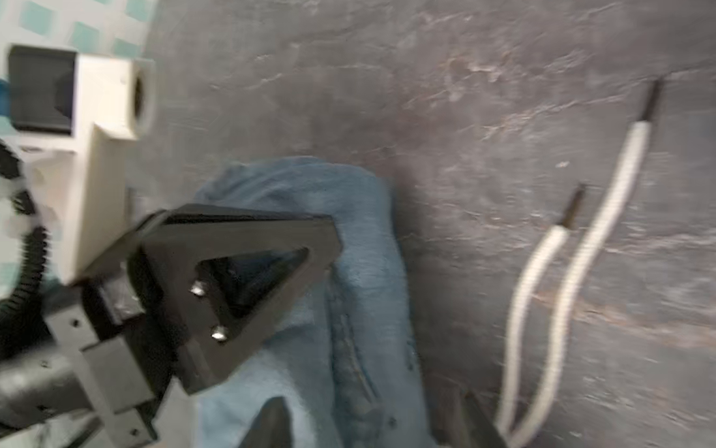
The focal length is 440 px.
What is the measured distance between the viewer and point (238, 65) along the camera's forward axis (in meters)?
0.408

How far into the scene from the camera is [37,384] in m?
0.162

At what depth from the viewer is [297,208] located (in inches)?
8.69

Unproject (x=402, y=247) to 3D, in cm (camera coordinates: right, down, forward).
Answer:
(2.8, 1.3, 27.3)

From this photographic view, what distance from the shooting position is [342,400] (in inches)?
8.49

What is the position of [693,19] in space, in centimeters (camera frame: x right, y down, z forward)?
(14.8, -8.4, 18.4)

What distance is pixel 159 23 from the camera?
528 mm

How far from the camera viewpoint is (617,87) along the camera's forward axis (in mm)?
200

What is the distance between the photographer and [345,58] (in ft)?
1.050

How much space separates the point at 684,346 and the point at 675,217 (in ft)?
0.160

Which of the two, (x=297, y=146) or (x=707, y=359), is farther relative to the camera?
(x=297, y=146)

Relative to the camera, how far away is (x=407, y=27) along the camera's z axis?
28.5cm

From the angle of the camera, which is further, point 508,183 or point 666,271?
point 508,183

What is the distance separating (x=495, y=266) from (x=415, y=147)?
85mm

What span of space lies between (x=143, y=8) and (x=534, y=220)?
57.0 cm

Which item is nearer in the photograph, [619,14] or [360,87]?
[619,14]

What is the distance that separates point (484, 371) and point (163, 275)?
0.163 meters

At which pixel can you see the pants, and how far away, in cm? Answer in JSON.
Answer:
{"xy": [358, 276], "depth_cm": 22.3}
